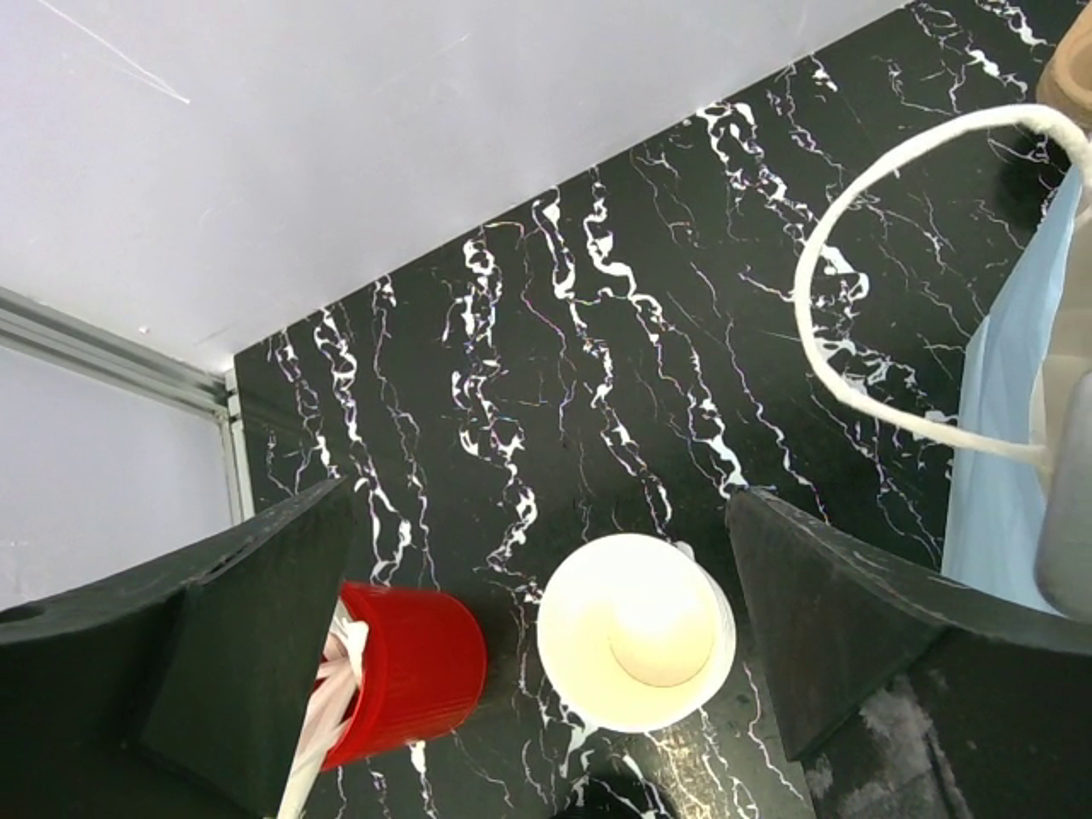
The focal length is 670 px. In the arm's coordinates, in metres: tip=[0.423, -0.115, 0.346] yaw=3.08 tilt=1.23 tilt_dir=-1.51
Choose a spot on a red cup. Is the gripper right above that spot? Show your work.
Red cup: pixel (422, 686)
Going straight down, the gripper lands at: (707, 605)
Error right in the picture ≈ -0.164 m
Error up in the picture ≈ -0.051 m
Picture right, in the arm's axes = (cos(yaw), sin(yaw)) = (cos(3.08), sin(3.08)) = (-0.998, 0.062)
Picture up, in the arm's axes = (-sin(yaw), cos(yaw)) = (-0.062, -0.998)
Move = error right · picture right + error up · picture up = -0.164 · (-0.998, 0.062) + (-0.051) · (-0.062, -0.998) = (0.167, 0.041) m
New position = tip + move = (0.423, -0.115) + (0.167, 0.041) = (0.590, -0.074) m
Distance to move = √(0.167² + 0.041²) = 0.172 m
Lined up (within 0.02 m)? 0.172 ≥ 0.02, so no
